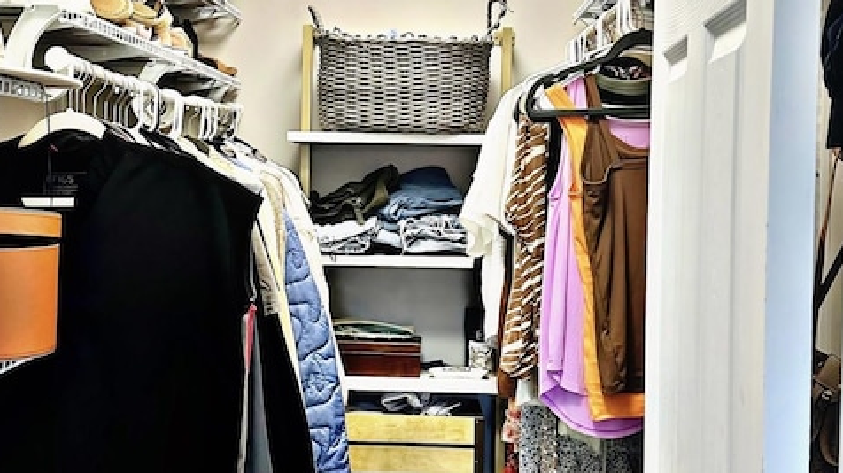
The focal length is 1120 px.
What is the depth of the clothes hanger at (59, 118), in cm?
184.1
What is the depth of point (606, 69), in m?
2.273
